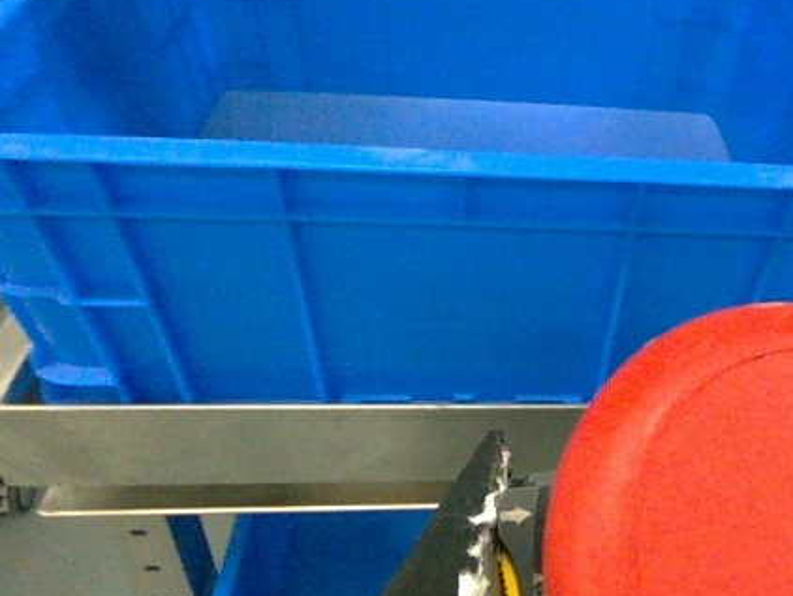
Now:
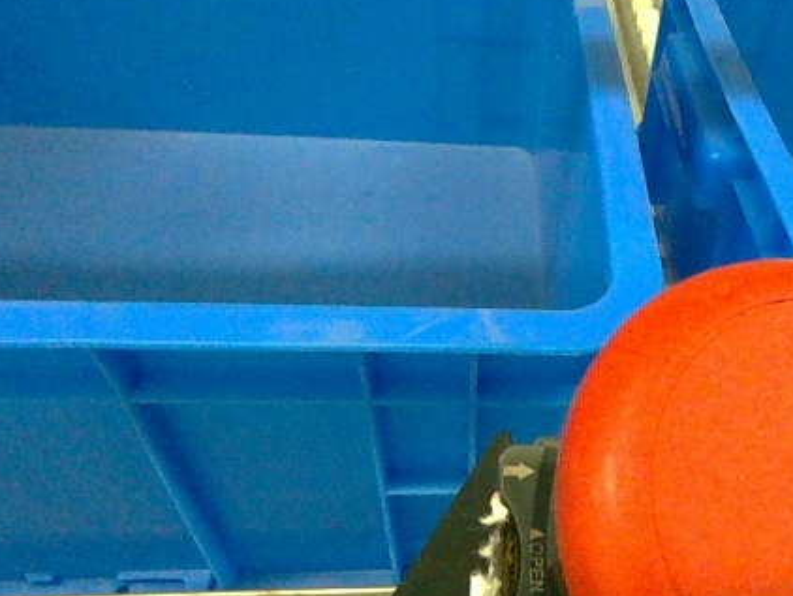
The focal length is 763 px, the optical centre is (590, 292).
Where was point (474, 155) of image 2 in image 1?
[668, 118]
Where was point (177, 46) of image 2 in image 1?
[446, 26]
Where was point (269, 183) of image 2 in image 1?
[512, 138]
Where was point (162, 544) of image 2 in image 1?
[573, 366]
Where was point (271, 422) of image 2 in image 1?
[710, 254]
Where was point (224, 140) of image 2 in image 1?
[467, 105]
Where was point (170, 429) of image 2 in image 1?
[640, 260]
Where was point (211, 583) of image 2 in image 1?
hidden
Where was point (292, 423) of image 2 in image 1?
[722, 256]
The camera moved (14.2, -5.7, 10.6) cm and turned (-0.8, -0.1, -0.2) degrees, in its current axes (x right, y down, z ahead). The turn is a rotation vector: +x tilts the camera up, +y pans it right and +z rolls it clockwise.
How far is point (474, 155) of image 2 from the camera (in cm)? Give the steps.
Match in image 1: (668, 118)
Lens distortion: small
With the camera's turn undone = (668, 118) rotated by (0.8, 0.1, 0.2) degrees = (670, 107)
Parallax in x = 670 − 474 = 196 px
Pixels from centre = 670 − 590 = 80 px
Depth = (focal length × move right − pixels from centre × move ahead) / parallax = (763 × 14.2 − 80 × 10.6) / 196 = (10834.6 − 848) / 196 = 9986.6 / 196 = 51.0 cm
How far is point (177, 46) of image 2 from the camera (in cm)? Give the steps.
Match in image 1: (446, 26)
Lens distortion: small
With the camera's turn undone = (446, 26) rotated by (0.8, 0.1, 0.2) degrees = (448, 14)
Parallax in x = 448 − 177 = 271 px
Pixels from centre = 448 − 590 = -142 px
Depth = (focal length × move right − pixels from centre × move ahead) / parallax = (763 × 14.2 − (-142) × 10.6) / 271 = (10834.6 − (-1505.2)) / 271 = 12339.8 / 271 = 45.5 cm
